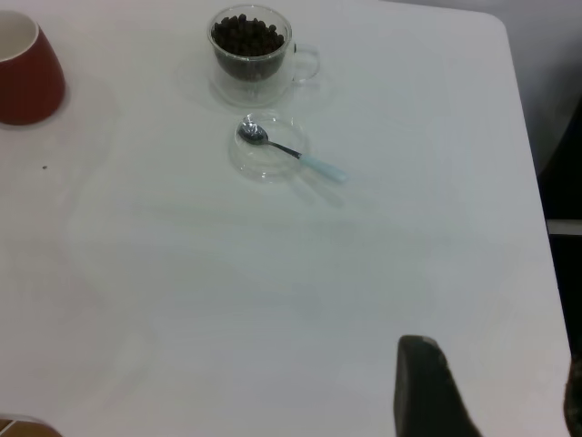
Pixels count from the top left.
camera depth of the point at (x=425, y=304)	506 mm
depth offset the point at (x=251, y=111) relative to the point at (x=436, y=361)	504 mm
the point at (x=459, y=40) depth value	698 mm
